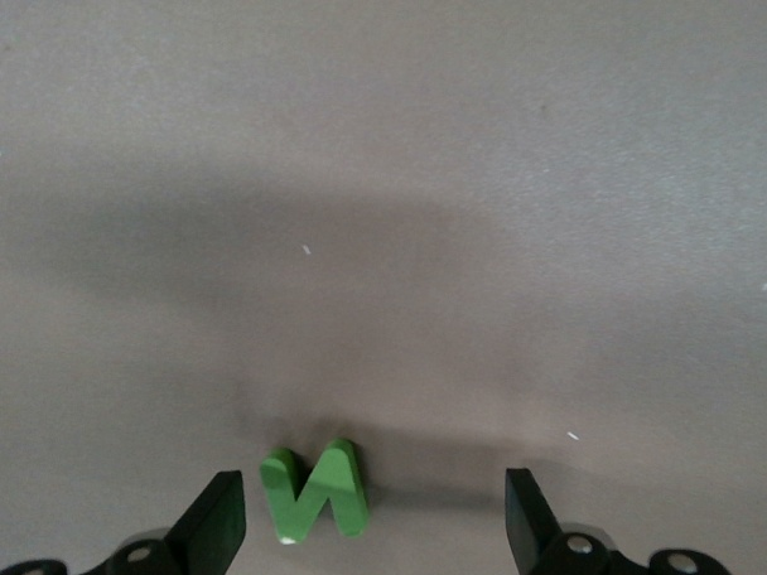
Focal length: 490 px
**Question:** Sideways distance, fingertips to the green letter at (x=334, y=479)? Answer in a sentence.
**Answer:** The left-right offset of the green letter at (x=334, y=479) with respect to the end effector is 1.2 centimetres left.

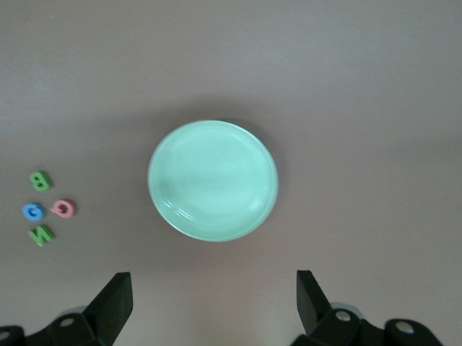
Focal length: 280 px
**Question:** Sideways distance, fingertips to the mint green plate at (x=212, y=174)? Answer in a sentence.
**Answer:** The left-right offset of the mint green plate at (x=212, y=174) with respect to the end effector is 1.9 centimetres left.

